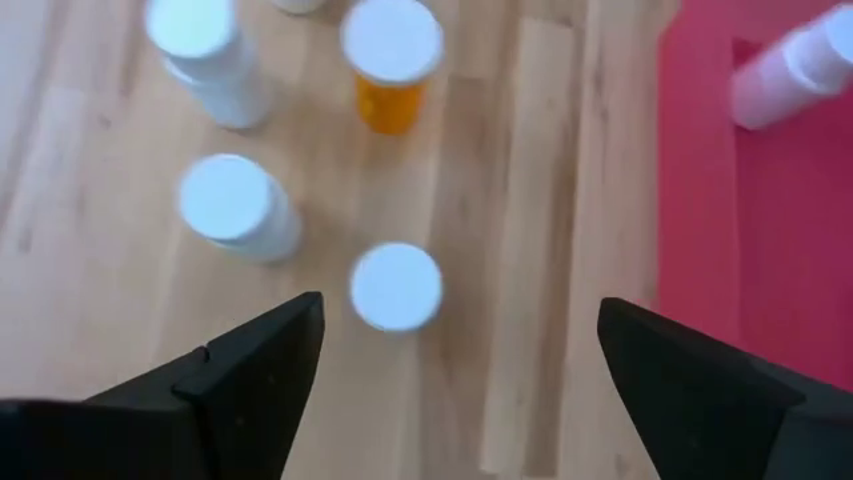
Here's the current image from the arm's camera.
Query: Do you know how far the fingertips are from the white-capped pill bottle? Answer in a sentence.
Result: The distance from the fingertips to the white-capped pill bottle is 7 cm.
